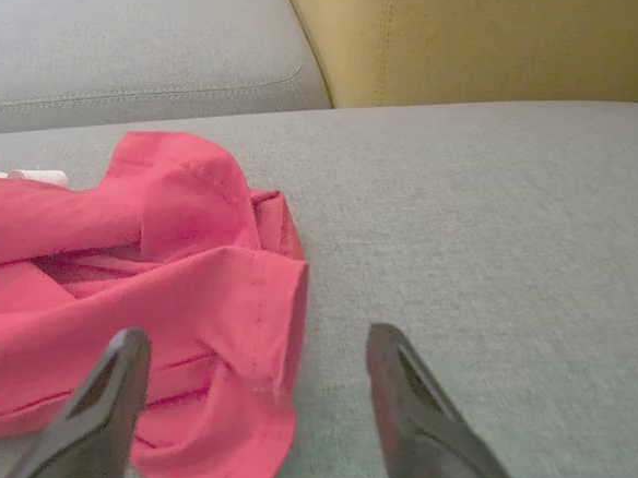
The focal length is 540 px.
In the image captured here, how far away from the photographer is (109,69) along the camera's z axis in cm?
58.1

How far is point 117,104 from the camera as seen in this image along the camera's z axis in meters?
0.566

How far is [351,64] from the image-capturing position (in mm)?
592

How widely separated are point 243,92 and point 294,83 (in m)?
0.062

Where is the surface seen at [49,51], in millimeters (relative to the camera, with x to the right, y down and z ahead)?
(-305, -214, 602)

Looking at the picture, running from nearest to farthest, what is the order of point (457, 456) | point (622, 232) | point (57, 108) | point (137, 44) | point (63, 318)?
point (457, 456) < point (63, 318) < point (622, 232) < point (57, 108) < point (137, 44)

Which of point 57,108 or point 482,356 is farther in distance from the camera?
point 57,108

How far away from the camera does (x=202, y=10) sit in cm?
72.9

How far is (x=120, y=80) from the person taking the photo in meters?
0.573

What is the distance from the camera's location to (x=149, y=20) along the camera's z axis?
0.678 m

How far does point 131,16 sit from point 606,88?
0.540m

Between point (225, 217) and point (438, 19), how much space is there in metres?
0.372

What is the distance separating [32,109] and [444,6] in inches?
16.43

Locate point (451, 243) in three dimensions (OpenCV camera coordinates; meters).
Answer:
(0.063, 0.003, 0.272)

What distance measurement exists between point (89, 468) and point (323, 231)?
0.209 meters

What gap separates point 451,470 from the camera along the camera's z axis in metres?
0.076

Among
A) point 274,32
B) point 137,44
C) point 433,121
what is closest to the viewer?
point 433,121

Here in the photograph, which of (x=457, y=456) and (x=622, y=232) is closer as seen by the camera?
(x=457, y=456)

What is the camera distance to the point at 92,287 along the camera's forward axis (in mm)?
215

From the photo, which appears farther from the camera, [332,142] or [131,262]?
[332,142]

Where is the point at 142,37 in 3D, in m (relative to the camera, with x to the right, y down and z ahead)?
(-0.205, -0.233, 0.632)

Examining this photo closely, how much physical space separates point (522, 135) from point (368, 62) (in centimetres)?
22.1

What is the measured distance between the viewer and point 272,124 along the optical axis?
399 mm
